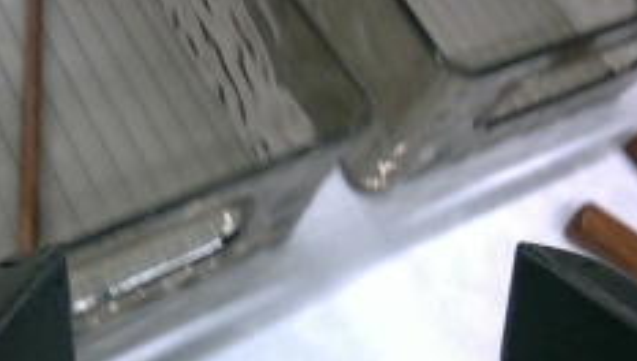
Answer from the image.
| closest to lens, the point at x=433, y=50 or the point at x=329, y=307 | point at x=433, y=50 |
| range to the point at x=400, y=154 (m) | 0.210 |
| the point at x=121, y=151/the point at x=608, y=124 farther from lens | point at x=608, y=124 |
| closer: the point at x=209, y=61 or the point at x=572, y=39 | point at x=572, y=39 |
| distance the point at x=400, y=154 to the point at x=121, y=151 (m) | 0.099 |
